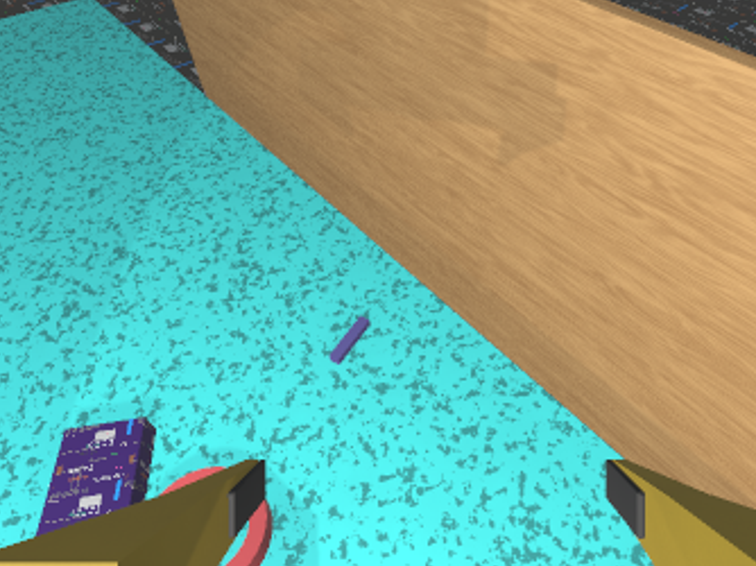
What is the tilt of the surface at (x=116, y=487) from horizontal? 0°.
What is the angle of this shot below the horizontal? 49°.
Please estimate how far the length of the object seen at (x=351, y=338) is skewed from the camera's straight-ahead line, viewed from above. 36°.
